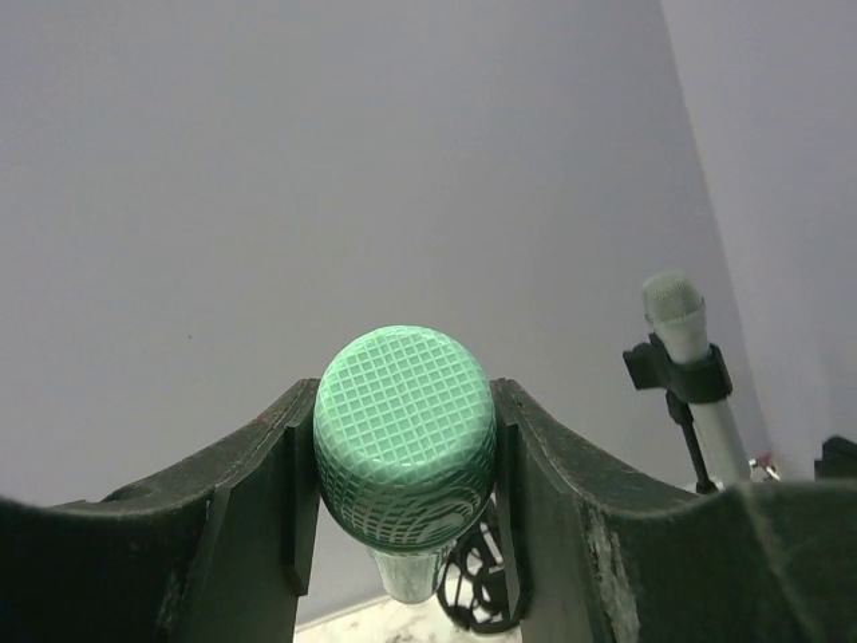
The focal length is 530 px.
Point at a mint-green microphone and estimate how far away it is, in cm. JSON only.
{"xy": [406, 432], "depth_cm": 10.9}
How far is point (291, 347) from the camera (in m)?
0.651
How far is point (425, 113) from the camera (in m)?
0.555
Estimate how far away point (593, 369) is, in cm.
67.8
